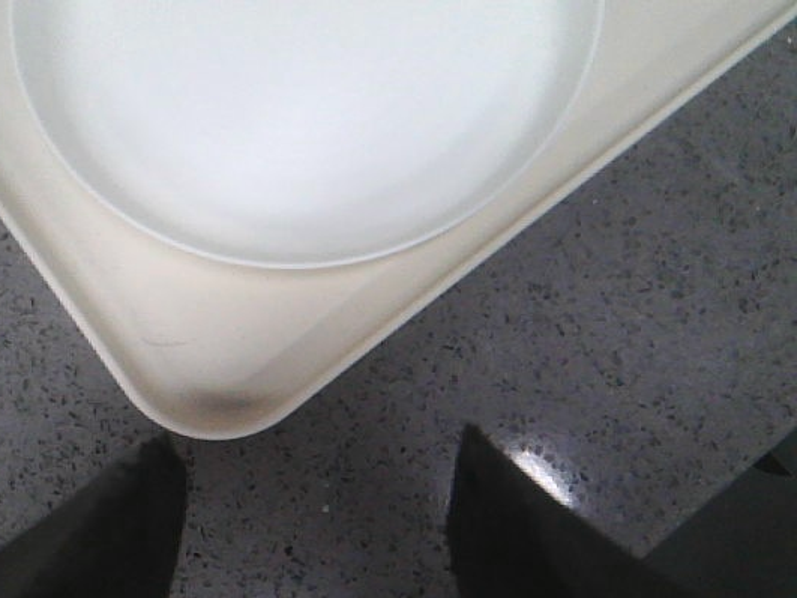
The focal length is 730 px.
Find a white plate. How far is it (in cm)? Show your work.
Position in the image: (305, 134)
Edge pixels: (45, 133), (551, 133)
Size in the image = 551 − 45 = 506 px
True size ≈ 15.9 cm
Distance = focal length × true size / size in the image = 730 × 15.9 / 506 = 22.9 cm
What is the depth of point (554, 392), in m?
0.220
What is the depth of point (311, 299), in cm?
23.1
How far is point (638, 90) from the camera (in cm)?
23.7
